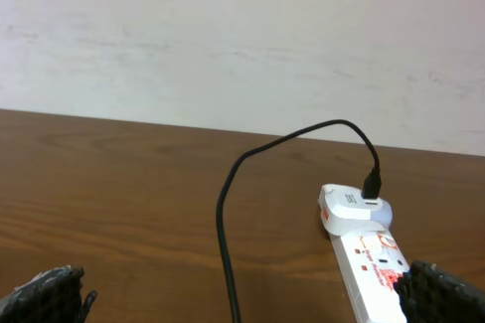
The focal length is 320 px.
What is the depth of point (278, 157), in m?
0.544
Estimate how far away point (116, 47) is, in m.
0.555
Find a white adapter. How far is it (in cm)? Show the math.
Pixel: (355, 217)
Edge pixels: (342, 273), (403, 255)
Size in pixels = √((403 - 342)² + (273 - 255)²) = 64 px
Physical size ≈ 6.8 cm
Distance = focal length · physical size / size in pixels = 320 · 6.8 / 64 = 34.0 cm
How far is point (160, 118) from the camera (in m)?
0.625
